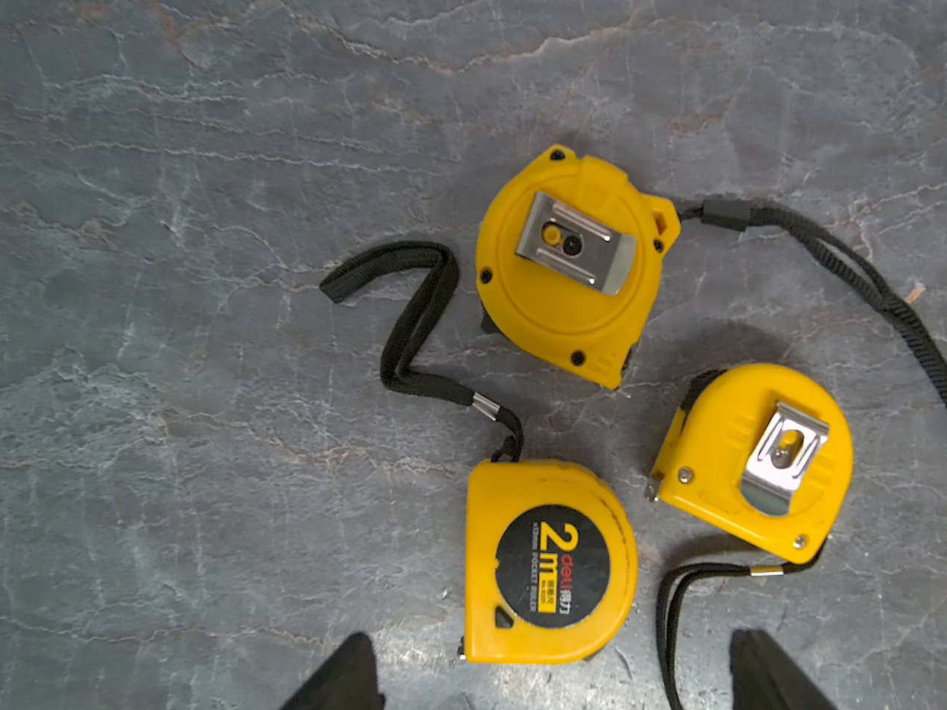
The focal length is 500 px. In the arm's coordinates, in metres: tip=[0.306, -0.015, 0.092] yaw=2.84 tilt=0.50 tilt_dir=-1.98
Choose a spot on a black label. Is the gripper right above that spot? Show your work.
Black label: pixel (553, 559)
Going straight down, the gripper lands at: (537, 565)
Error right in the picture ~ 0.005 m
Error up in the picture ~ 0.001 m
Picture right, in the arm's axes = (cos(yaw), sin(yaw)) = (cos(2.84), sin(2.84)) = (-0.955, 0.297)
Picture up, in the arm's axes = (-sin(yaw), cos(yaw)) = (-0.297, -0.955)
Move = error right * picture right + error up * picture up = 0.005 * (-0.955, 0.297) + 0.001 * (-0.297, -0.955) = (-0.005, 0.001) m
Target = tip + move = (0.306, -0.015) + (-0.005, 0.001) = (0.301, -0.014) m
Distance to move = sqrt((-0.005)**2 + 0.001**2) = 0.005 m
Lined up (within 0.02 m)? 0.005 < 0.02, so yes
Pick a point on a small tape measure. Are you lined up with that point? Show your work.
Small tape measure: pixel (578, 238)
Going straight down, the gripper lands at: (537, 565)
Error right in the picture ~ 0.012 m
Error up in the picture ~ 0.093 m
Picture right, in the arm's axes = (cos(yaw), sin(yaw)) = (cos(2.84), sin(2.84)) = (-0.955, 0.297)
Picture up, in the arm's axes = (-sin(yaw), cos(yaw)) = (-0.297, -0.955)
Move = error right * picture right + error up * picture up = 0.012 * (-0.955, 0.297) + 0.093 * (-0.297, -0.955) = (-0.039, -0.085) m
Target = tip + move = (0.306, -0.015) + (-0.039, -0.085) = (0.267, -0.100) m
Distance to move = sqrt((-0.039)**2 + (-0.085)**2) = 0.094 m
Lined up (within 0.02 m)? 0.094 >= 0.02, so no
